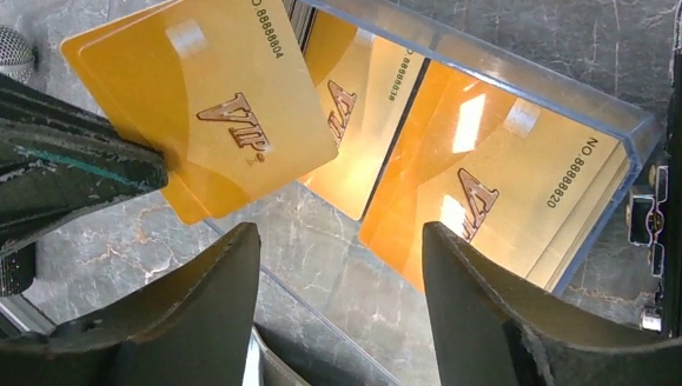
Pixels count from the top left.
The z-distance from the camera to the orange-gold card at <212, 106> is 6.1 in.
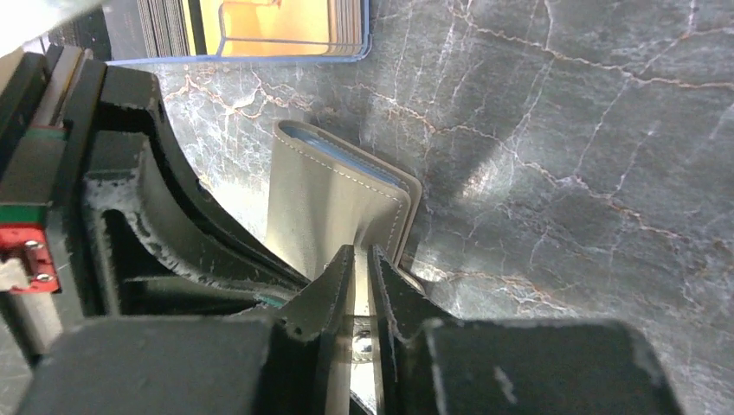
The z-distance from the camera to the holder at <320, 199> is 6.4 in.
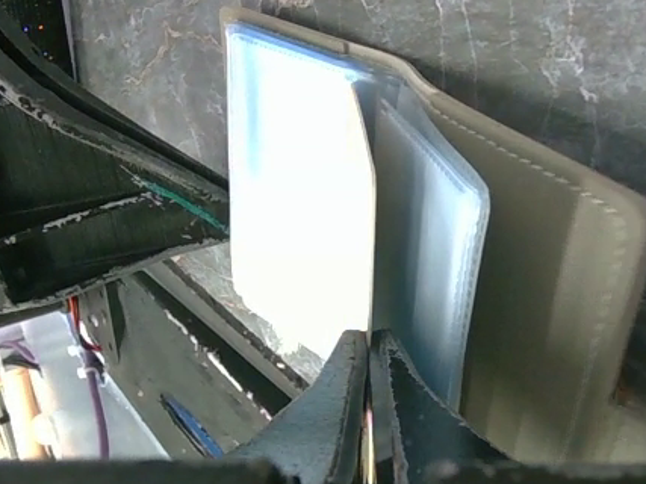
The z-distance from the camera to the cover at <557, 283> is 4.7 in.
